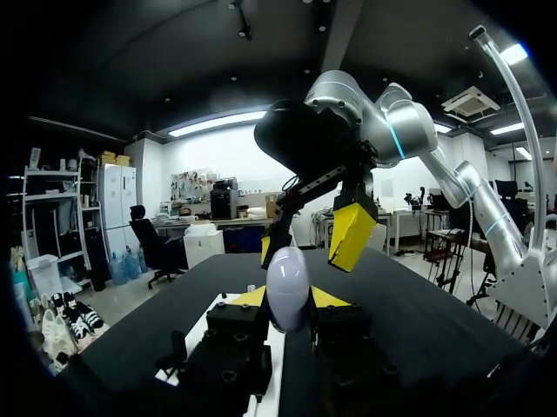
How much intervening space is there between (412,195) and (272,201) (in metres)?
2.353

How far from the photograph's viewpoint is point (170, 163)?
3183 mm

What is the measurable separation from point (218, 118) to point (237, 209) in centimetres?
159.1

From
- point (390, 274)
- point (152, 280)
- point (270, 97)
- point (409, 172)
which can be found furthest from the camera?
point (409, 172)

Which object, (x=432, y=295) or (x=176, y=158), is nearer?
(x=432, y=295)

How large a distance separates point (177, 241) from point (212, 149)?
6.397 feet

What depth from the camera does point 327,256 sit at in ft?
2.144

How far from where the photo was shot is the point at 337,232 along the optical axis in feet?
0.372

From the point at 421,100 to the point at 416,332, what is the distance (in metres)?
4.341

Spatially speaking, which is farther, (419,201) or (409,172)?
(409,172)

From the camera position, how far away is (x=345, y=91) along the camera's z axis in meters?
0.218

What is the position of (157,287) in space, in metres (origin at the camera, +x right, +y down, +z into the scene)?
(-1.737, 0.903, 1.806)

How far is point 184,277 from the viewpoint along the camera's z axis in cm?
48.3

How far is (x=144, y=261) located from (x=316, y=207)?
10.283 feet

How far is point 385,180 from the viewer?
2724 millimetres

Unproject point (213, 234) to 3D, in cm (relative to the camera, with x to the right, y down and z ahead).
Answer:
(-97.8, 19.3, 217.1)

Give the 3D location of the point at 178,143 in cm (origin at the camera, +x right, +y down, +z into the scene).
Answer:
(-240.8, -161.3, 316.6)

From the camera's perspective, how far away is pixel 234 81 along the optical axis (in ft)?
7.892

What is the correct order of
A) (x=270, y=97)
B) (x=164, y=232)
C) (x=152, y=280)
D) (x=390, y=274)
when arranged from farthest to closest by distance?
1. (x=164, y=232)
2. (x=270, y=97)
3. (x=152, y=280)
4. (x=390, y=274)

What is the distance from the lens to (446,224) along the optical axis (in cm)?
247.4

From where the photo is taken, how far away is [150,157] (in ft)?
9.107

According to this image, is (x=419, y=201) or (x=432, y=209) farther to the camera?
(x=419, y=201)

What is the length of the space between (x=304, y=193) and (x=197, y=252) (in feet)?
7.422
